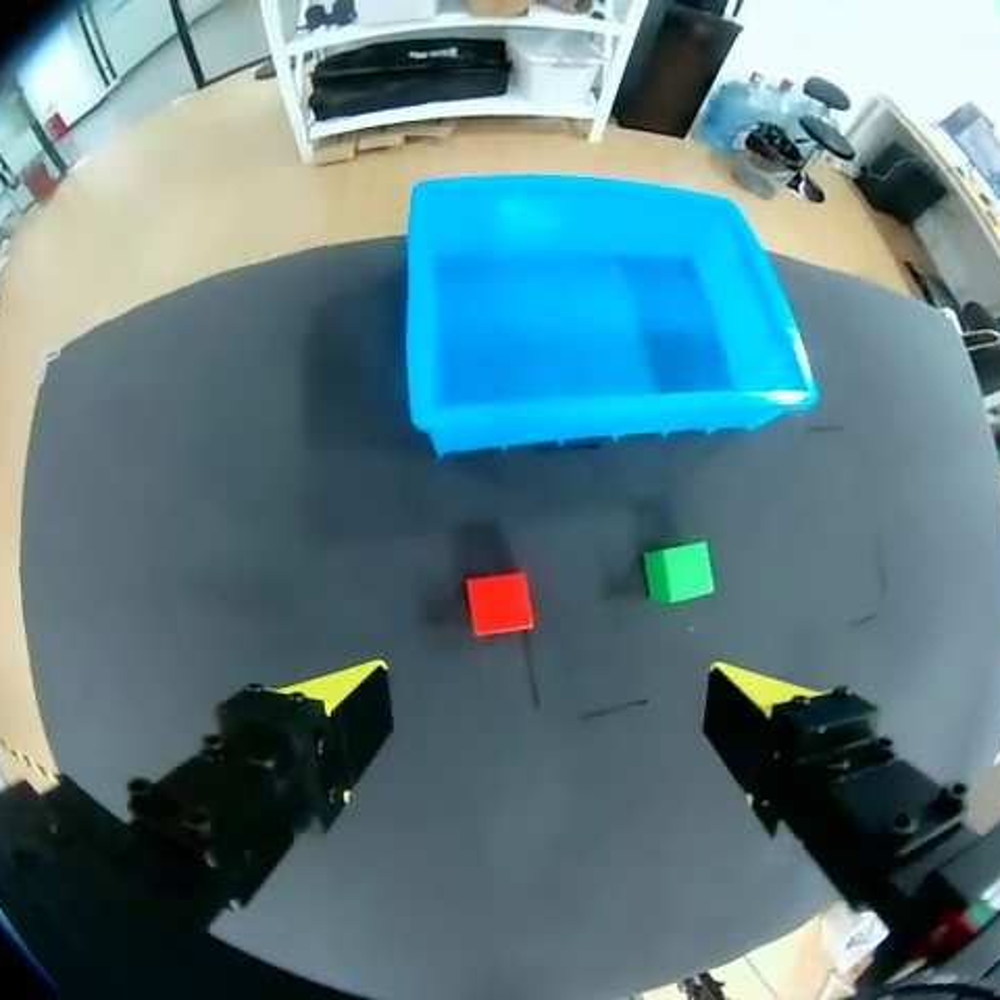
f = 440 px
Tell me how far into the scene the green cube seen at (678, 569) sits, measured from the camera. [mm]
232 mm
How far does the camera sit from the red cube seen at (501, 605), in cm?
22 cm
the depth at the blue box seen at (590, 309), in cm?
28 cm
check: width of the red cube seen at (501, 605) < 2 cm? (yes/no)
no
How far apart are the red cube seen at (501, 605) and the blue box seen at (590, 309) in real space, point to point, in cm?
20 cm
